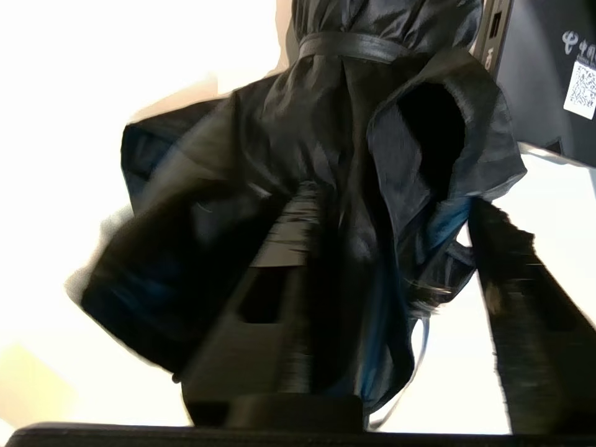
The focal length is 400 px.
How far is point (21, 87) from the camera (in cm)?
23.8
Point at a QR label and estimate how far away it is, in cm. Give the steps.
Location: (587, 78)
Opposite edges: (577, 114), (589, 67)
Size in the image = √((589 - 577)² + (114 - 67)²) = 49 px
True size ≈ 2.5 cm
Distance from the camera = focal length · true size / size in the image = 400 · 2.5 / 49 = 20.4 cm
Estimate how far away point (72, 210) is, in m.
0.265
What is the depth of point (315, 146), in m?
0.128
